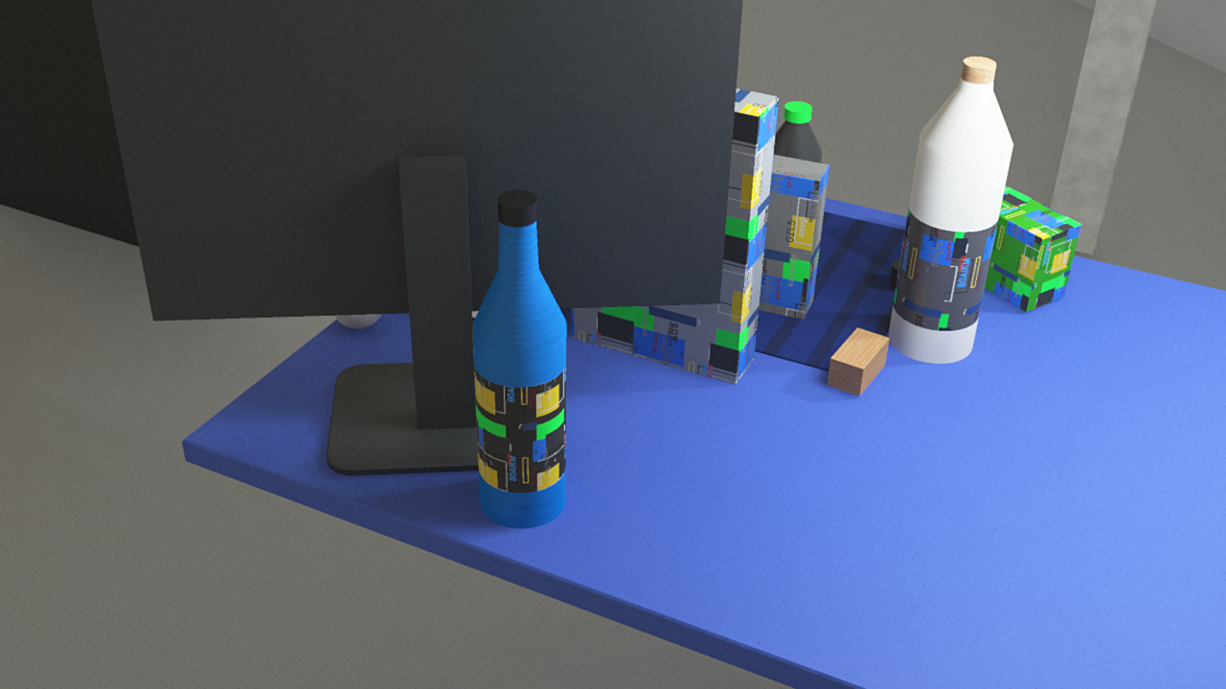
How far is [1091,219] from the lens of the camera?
3.400 metres

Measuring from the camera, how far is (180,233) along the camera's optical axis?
1.177 metres

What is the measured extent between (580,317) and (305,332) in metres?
1.783

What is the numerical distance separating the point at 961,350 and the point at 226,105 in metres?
0.764

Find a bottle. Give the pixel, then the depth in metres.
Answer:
(951, 221), 1.324 metres

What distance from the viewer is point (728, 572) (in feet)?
3.753

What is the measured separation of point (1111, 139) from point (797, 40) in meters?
1.588

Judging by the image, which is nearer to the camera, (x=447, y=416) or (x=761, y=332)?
(x=447, y=416)

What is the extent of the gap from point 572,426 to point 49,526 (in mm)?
1583

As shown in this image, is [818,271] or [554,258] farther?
[818,271]

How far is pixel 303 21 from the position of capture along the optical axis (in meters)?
1.085

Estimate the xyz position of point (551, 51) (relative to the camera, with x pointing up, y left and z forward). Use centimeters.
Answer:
(24.0, 5.1, 111.8)

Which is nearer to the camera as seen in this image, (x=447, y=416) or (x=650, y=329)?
(x=447, y=416)

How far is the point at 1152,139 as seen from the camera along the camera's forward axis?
4.048m

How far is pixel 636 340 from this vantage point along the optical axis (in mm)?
1400

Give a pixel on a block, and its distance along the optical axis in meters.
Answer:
(857, 362), 1.349 meters

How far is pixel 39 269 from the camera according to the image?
3.281 meters

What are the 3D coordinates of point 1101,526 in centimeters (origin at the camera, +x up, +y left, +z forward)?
(-16.1, -43.1, 120.4)

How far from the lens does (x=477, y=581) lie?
2.416 metres
